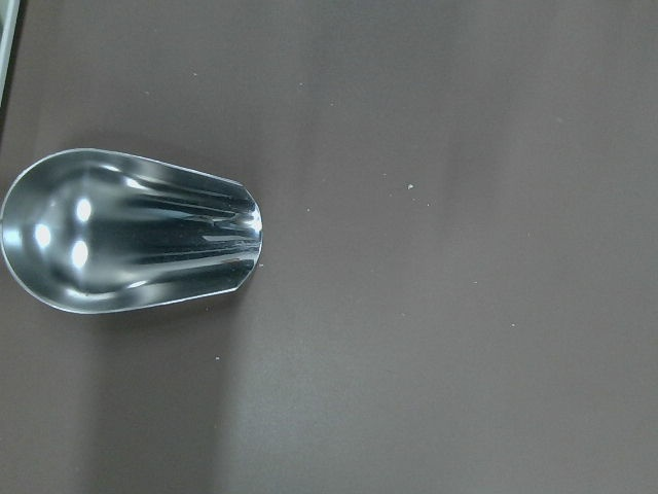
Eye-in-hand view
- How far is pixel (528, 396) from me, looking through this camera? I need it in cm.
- 33.7 cm
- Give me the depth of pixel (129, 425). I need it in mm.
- 332 mm
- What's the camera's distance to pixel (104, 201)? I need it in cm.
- 29.8 cm
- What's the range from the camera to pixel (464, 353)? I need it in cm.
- 33.3 cm
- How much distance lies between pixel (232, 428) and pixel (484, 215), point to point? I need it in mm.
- 229 mm
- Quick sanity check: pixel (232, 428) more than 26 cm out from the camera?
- yes
